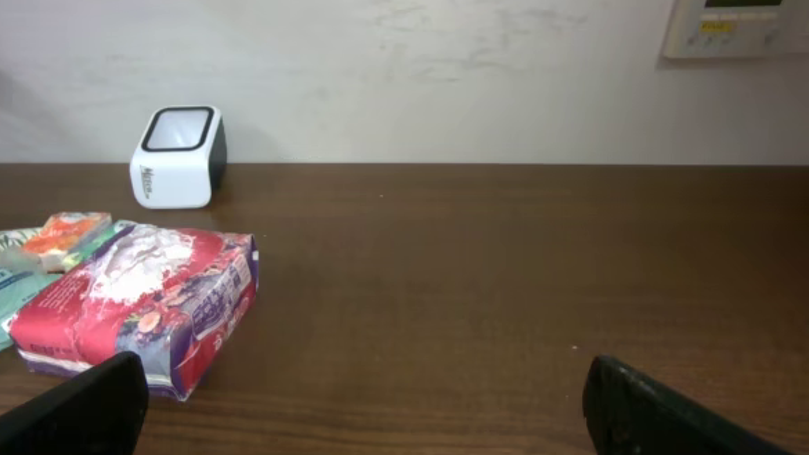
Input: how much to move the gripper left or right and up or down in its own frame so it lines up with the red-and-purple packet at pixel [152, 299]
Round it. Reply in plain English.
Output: To line the gripper up with the red-and-purple packet at pixel [152, 299] in its own frame, it should move 14 cm left and 10 cm down.
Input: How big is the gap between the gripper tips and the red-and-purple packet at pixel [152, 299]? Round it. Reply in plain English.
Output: From the fingertips, the distance to the red-and-purple packet at pixel [152, 299] comes to 24 cm.
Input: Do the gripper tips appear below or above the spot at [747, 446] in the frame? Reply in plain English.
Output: The gripper tips appear above the spot at [747, 446] in the frame.
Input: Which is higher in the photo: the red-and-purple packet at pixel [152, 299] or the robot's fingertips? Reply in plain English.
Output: In the photo, the red-and-purple packet at pixel [152, 299] appears higher than the robot's fingertips.
